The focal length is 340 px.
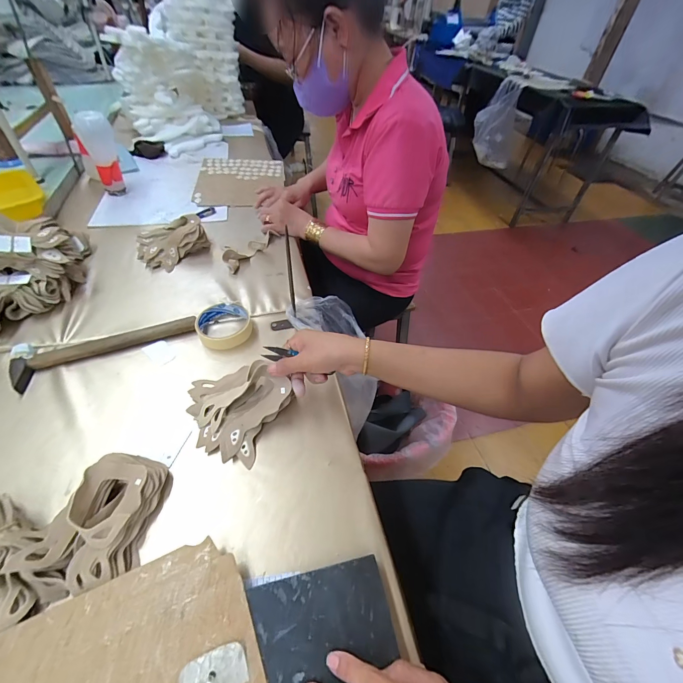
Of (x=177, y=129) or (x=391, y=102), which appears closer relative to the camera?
(x=391, y=102)

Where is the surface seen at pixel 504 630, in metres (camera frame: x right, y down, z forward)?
(0.152, 0.269, 0.315)

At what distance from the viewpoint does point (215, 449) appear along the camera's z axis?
1.378 feet

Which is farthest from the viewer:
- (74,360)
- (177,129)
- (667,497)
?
(177,129)

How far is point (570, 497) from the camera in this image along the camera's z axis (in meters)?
0.219

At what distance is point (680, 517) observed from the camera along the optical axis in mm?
163

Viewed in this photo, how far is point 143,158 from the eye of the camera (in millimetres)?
1006

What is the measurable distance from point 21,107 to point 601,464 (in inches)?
71.00

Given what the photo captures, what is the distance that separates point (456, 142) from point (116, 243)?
249.8cm

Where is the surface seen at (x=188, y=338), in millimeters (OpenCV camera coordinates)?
(-244, -5, 542)

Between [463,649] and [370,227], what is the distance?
0.624 metres

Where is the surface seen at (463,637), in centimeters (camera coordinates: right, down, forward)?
(12.1, 29.4, 33.6)

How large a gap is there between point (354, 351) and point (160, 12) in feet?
4.642

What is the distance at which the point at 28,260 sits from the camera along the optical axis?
546 millimetres

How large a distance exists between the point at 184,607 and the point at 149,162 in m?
1.120

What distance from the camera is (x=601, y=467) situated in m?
0.203

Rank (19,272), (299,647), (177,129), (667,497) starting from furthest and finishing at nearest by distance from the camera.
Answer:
1. (177,129)
2. (19,272)
3. (299,647)
4. (667,497)

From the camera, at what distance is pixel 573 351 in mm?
267

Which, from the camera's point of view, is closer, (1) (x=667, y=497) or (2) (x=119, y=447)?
(1) (x=667, y=497)

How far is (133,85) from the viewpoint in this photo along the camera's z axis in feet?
3.455

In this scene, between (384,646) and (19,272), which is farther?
(19,272)

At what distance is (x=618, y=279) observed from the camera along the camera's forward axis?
0.772 ft

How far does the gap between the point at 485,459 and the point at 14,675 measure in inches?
45.41
